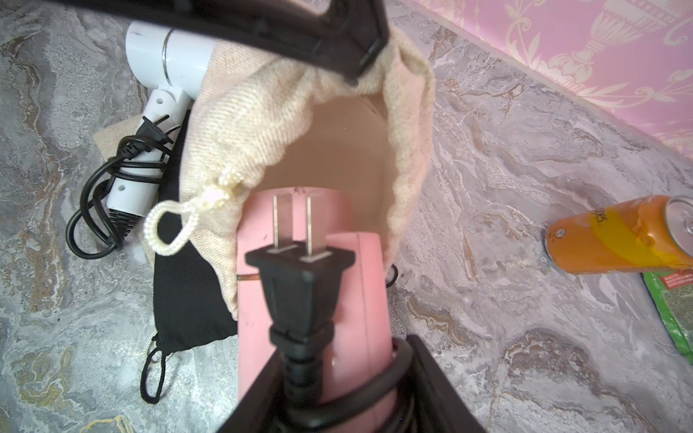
> Should the TCP slide left or right to align with the orange drink can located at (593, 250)?
right
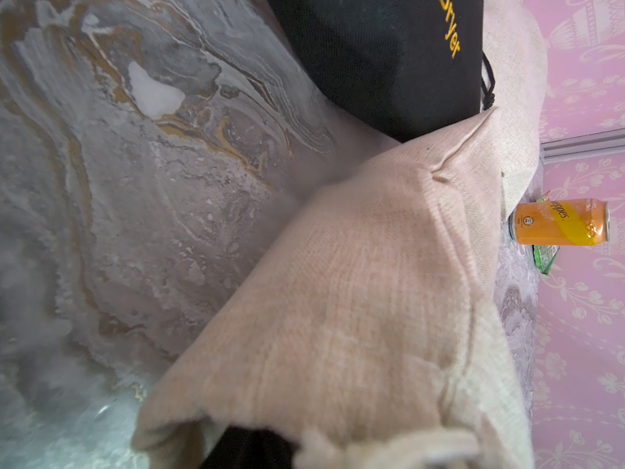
> Should the TCP slide left or right to align with the orange drink can?
right
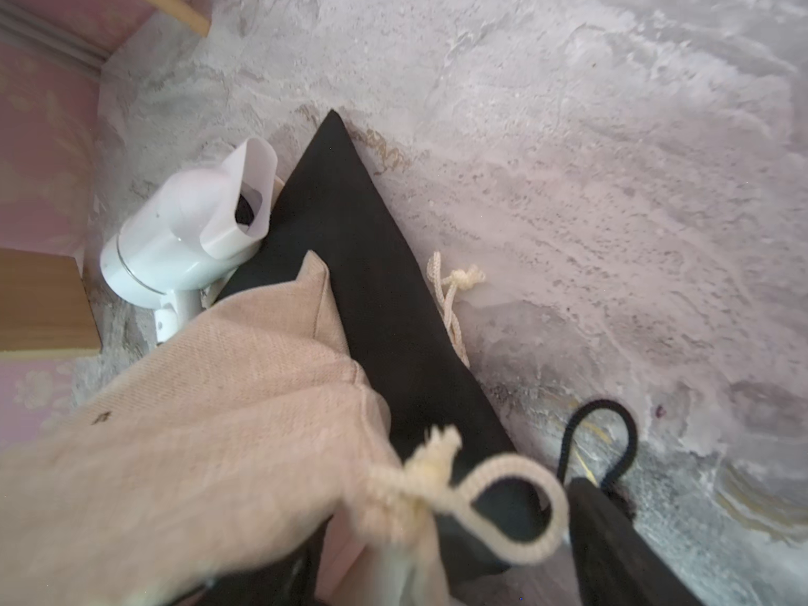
> Should the TCP slide left or right to align with the white plastic hair dryer?
left
